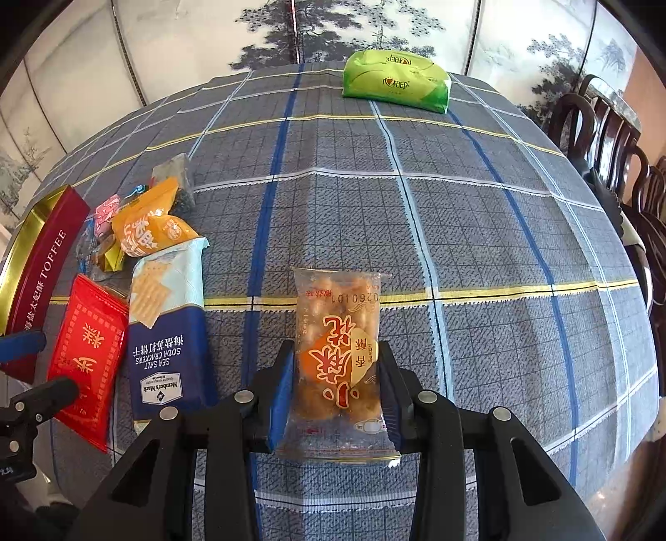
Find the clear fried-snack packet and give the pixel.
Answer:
(338, 354)

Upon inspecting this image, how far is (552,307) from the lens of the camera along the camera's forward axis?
0.134 metres

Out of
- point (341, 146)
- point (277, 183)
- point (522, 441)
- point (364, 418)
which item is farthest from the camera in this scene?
point (341, 146)

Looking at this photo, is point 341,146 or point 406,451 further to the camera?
point 341,146

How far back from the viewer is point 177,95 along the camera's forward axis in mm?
362

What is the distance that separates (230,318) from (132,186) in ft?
0.730

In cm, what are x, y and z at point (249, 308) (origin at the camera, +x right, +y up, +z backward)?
(-4.9, -1.5, -14.0)

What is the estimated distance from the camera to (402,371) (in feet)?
0.307

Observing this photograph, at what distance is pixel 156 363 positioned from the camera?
109 mm

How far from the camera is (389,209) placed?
0.173m

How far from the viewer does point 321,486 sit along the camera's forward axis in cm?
9.6

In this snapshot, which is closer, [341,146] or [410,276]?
[410,276]

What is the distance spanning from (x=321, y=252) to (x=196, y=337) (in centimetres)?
8.8

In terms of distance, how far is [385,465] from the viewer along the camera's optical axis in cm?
10.0

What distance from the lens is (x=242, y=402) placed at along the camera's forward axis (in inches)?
2.88

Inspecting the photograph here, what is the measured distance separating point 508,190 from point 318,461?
0.255 m

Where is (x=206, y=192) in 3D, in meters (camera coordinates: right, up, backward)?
(-0.108, 0.076, -0.188)

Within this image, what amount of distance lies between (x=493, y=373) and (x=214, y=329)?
16.2 centimetres
